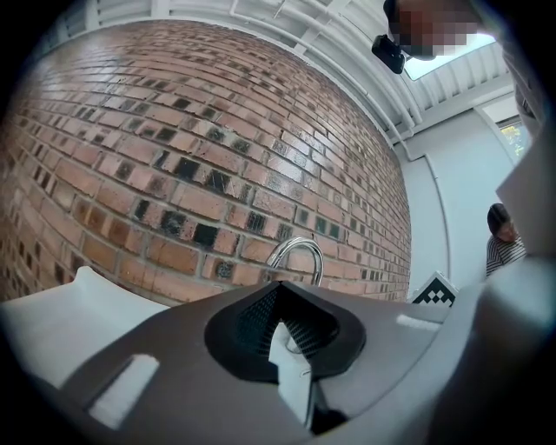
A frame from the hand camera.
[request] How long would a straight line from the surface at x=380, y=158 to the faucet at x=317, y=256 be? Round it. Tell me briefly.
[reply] My estimate is 103 cm.
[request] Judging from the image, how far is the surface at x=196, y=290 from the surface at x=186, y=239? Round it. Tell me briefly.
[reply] 11 cm
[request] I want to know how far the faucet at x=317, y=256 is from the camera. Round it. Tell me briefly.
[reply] That's 27 cm.
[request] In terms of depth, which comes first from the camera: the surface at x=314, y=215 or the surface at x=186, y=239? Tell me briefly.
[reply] The surface at x=186, y=239 is closer to the camera.
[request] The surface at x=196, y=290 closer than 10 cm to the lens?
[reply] no
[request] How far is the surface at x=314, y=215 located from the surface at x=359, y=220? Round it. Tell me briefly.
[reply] Looks like 26 cm.
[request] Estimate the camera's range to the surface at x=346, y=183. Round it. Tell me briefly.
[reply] About 50 cm from the camera.
